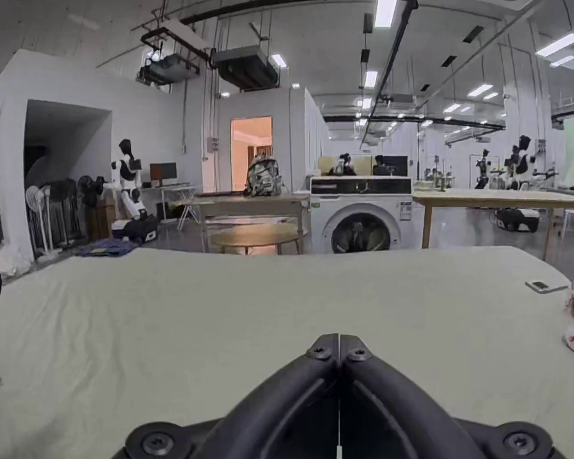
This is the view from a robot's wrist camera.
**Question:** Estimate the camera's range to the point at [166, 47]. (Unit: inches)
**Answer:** 177.8 inches.

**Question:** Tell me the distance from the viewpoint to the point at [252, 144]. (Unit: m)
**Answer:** 6.796 metres.

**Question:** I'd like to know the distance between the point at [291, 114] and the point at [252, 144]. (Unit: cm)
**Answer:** 138.5 centimetres.

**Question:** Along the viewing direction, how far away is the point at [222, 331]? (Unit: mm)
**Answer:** 523 millimetres.

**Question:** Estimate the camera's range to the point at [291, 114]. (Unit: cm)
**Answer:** 603.7 centimetres.

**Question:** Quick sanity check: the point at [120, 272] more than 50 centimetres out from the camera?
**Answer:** Yes.

